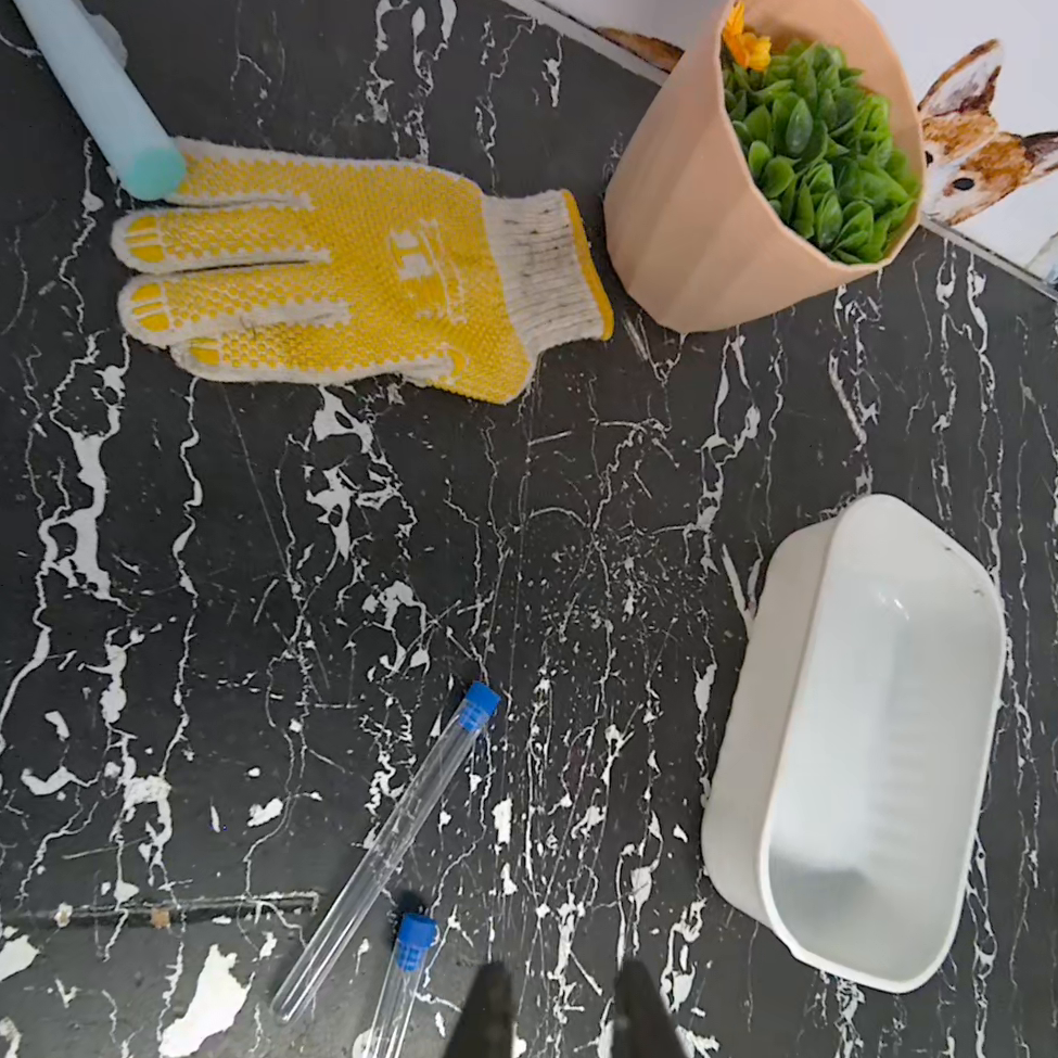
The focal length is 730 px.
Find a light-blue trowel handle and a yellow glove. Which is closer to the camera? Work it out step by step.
Light-blue trowel handle: pixel (87, 68), depth ~ 28.2 cm
Yellow glove: pixel (356, 270), depth ~ 33.4 cm
Compare the depths: 28.2 < 33.4
Answer: light-blue trowel handle
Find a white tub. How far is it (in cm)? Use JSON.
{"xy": [864, 742], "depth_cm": 49.0}
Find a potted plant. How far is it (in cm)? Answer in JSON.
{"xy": [765, 158], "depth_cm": 32.9}
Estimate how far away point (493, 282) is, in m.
0.373
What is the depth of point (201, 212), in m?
0.308
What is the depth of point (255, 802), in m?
0.314
